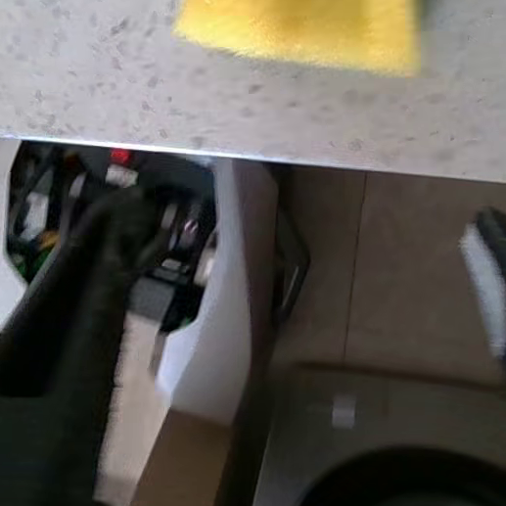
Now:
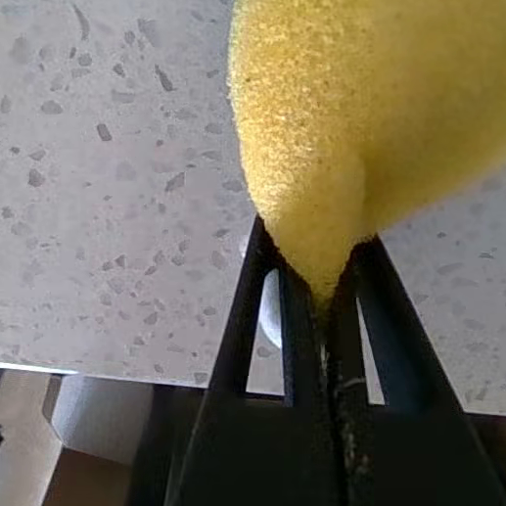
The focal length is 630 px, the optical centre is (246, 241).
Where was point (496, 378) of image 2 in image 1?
[461, 134]
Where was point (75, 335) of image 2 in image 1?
[96, 101]
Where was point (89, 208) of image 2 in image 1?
out of view
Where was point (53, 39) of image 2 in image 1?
out of view
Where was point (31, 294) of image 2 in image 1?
[60, 62]
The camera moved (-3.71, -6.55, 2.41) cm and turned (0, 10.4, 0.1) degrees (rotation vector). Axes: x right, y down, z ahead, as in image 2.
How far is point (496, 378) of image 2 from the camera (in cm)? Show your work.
Same point in image 1: (461, 134)
Lens distortion: small
Without the rotation = (461, 134) rotated by (0, -10.4, -0.1) degrees = (339, 138)
Shift in y = 138 - 378 = -240 px
Pixels from centre = 138 - 241 = -103 px
Depth = (focal length * move down - pixels from centre * move ahead) / shift = (630 * (-6.55) - (-103) * 2.41) / (-240) = (-4126.5 - (-248.23)) / (-240) = -3878.27 / (-240) = 16.2 cm
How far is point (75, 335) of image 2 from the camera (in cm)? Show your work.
Same point in image 1: (96, 101)
Lens distortion: small
Without the rotation = (96, 101) rotated by (0, -10.4, -0.1) degrees = (-32, 93)
Shift in y = 93 - 335 = -242 px
Pixels from centre = 93 - 241 = -148 px
Depth = (focal length * move down - pixels from centre * move ahead) / shift = (630 * (-6.55) - (-148) * 2.41) / (-242) = (-4126.5 - (-356.68)) / (-242) = -3769.82 / (-242) = 15.6 cm
